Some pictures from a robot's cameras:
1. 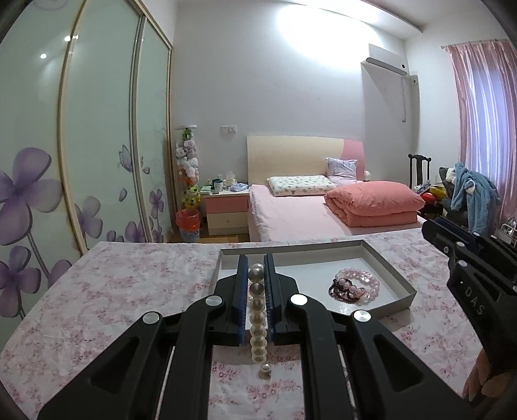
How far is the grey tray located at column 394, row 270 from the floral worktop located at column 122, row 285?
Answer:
0.53 meters
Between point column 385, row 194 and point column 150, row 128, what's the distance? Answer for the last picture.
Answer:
2.02 meters
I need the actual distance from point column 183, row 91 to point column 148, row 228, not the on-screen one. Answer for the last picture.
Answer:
1.60 meters
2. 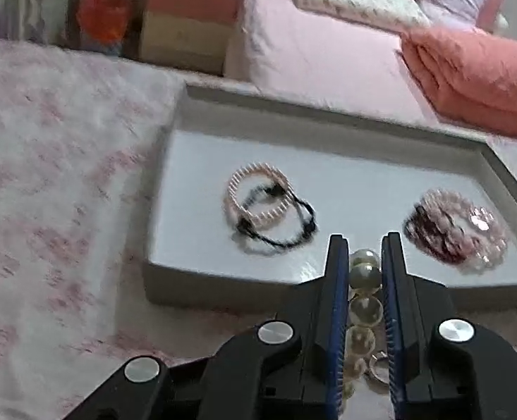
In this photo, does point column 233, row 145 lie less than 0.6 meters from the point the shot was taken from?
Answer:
yes
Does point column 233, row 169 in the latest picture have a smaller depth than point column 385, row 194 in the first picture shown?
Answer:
yes
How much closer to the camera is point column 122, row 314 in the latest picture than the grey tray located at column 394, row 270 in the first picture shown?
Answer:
0.08 meters
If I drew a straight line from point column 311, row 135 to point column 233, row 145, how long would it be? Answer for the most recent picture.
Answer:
0.08 meters
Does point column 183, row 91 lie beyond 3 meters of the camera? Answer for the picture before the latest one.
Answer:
no
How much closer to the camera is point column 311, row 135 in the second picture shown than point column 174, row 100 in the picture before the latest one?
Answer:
1.59 meters
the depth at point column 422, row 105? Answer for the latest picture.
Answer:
1.30 meters
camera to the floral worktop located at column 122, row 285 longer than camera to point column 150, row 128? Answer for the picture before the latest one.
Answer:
no
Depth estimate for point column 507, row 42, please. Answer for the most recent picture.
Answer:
1.32 meters
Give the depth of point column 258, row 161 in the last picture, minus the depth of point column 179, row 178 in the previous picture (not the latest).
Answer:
-1.77 meters
